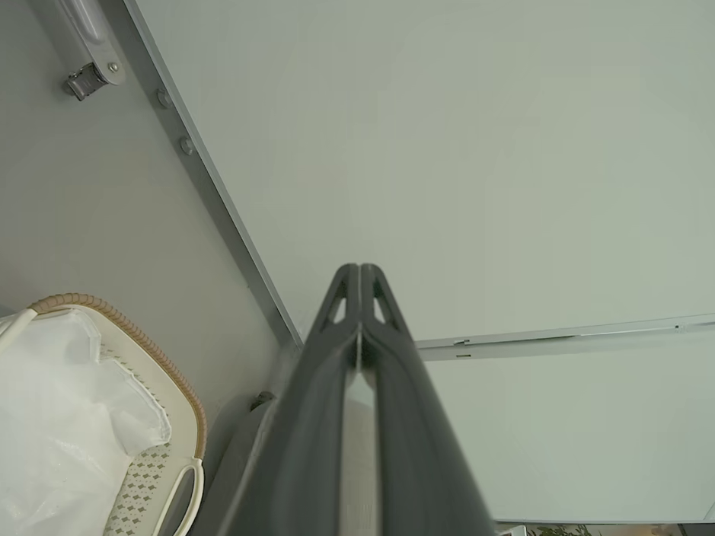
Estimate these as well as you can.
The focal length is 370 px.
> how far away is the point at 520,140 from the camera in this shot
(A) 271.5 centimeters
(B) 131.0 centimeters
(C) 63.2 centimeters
C
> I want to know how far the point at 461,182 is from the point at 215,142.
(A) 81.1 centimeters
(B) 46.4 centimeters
B
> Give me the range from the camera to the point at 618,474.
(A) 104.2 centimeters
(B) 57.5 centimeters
A
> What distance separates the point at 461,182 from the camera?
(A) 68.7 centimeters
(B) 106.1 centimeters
A
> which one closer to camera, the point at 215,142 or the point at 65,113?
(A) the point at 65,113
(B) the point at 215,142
A
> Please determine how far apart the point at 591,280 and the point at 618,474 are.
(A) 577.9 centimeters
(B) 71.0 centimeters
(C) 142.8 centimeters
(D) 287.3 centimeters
B
